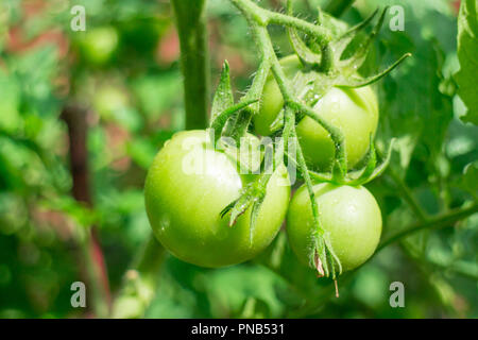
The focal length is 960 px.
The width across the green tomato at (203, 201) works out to 6.0 cm.
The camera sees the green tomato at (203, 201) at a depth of 40.1 cm.
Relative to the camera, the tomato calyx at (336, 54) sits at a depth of 44.3 cm.
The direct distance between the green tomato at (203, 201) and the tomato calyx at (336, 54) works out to 9.8 cm.
